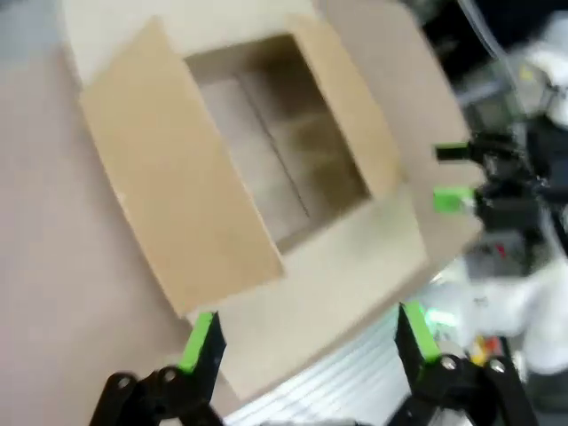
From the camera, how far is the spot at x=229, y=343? about 32.0 centimetres
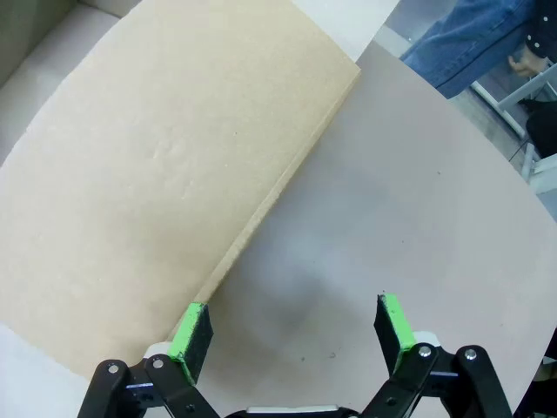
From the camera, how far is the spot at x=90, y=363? about 12.2 centimetres
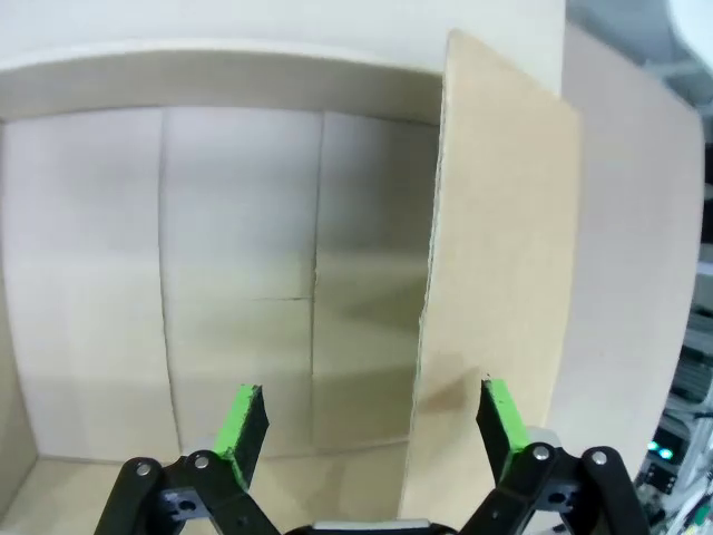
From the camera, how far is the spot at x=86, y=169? about 20.9 centimetres
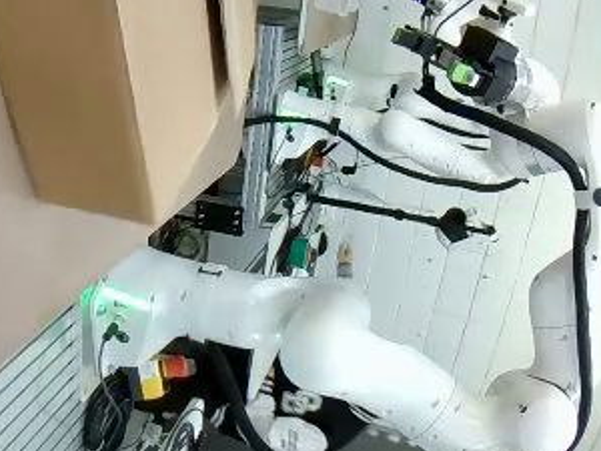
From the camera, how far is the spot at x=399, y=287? about 350.2 centimetres
